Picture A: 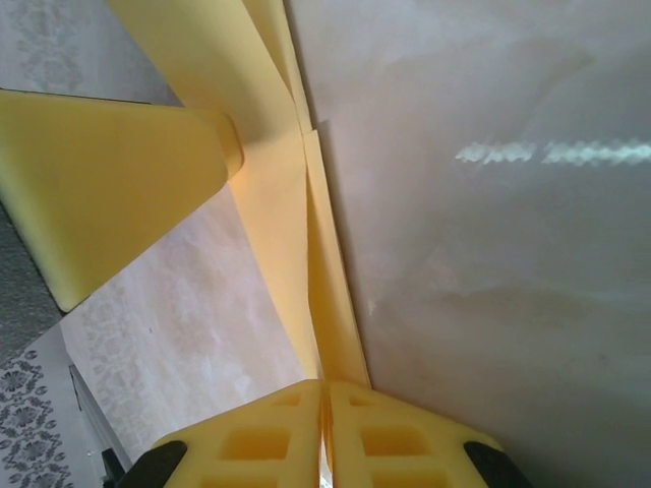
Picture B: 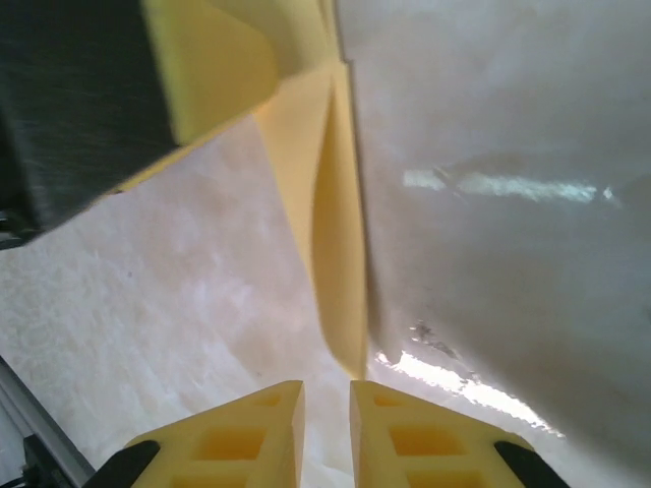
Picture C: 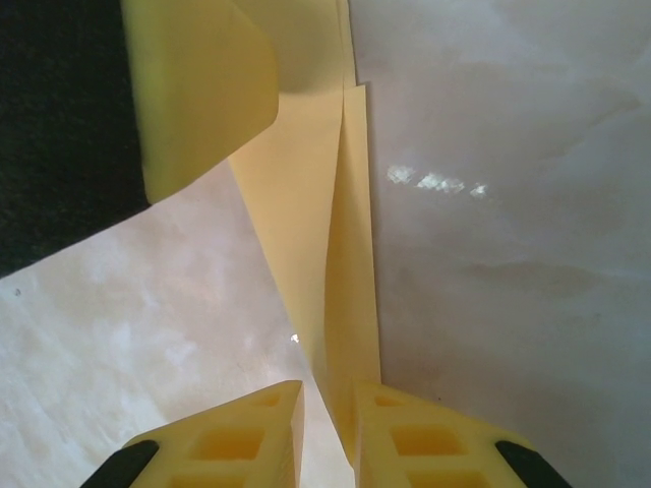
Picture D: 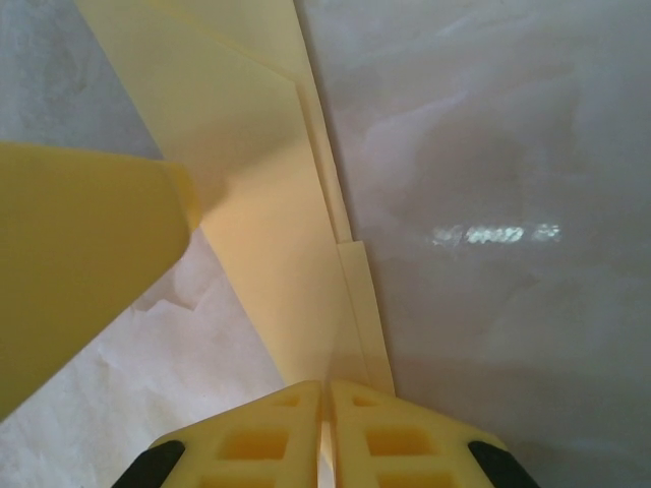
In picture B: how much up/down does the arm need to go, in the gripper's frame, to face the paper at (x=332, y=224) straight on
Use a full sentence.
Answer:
In the gripper's frame, the paper at (x=332, y=224)'s up/down displacement from the approach line is 2.5 centimetres up.
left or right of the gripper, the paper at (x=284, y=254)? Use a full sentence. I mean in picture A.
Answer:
The paper at (x=284, y=254) is positioned to the gripper's left.
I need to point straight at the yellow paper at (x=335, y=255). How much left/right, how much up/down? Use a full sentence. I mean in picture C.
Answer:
To line the gripper up with the yellow paper at (x=335, y=255), it should move 0.2 centimetres to the right and 3.0 centimetres up.
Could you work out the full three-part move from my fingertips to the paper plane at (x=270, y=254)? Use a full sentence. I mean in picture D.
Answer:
For the tool tip to get to the paper plane at (x=270, y=254), move it 1.5 centimetres to the left, 2.7 centimetres up and 2.2 centimetres forward.
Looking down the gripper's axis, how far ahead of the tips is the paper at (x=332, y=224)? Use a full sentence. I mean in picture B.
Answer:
Projected onto the approach axis, the distance from the fingertips to the paper at (x=332, y=224) comes to 4.6 centimetres.
